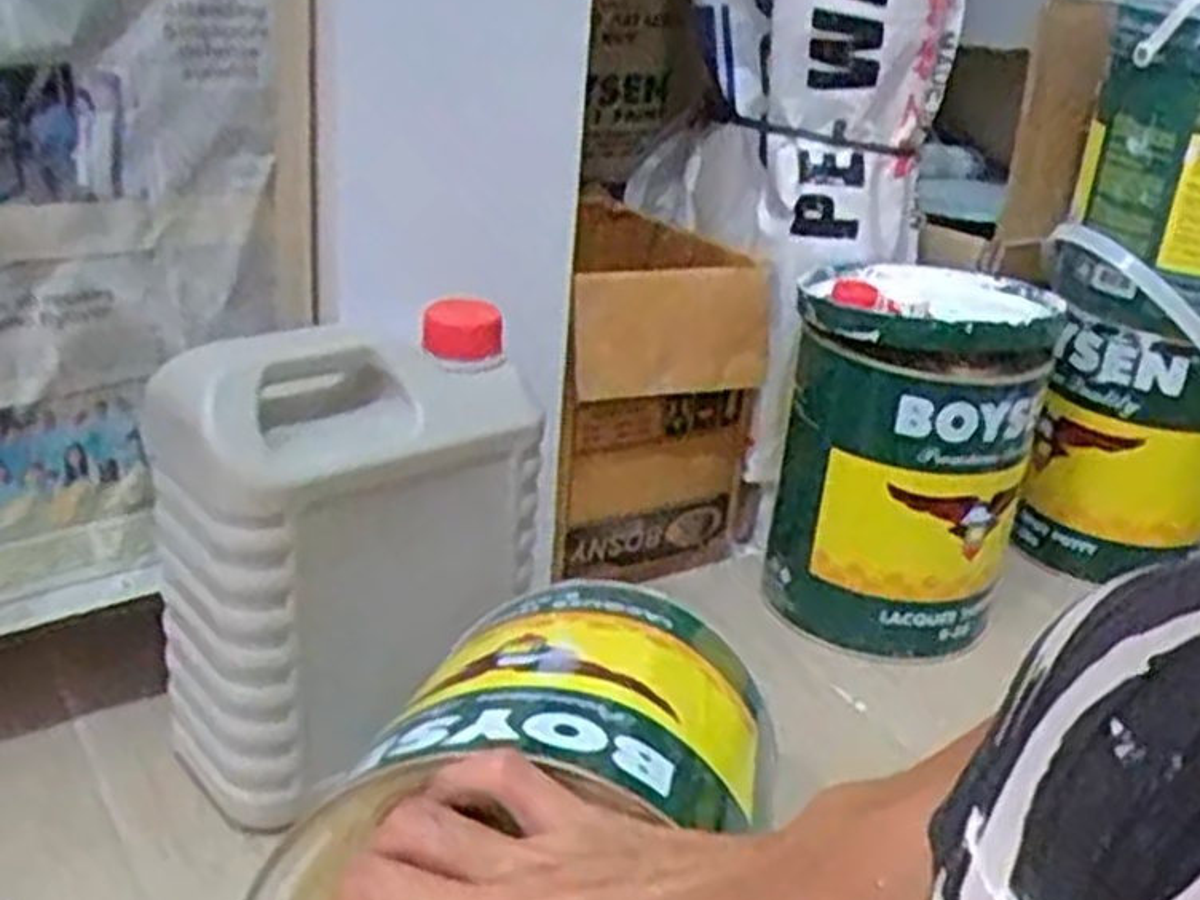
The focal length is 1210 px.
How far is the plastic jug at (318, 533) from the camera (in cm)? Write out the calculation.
Edge pixels: (277, 332), (277, 832)
True size: about 25.2 cm
Apparent size = 832 - 332 = 500 px
Distance from the camera = focal length * true size / apparent size = 1210 * 25.2 / 500 = 61.0 cm
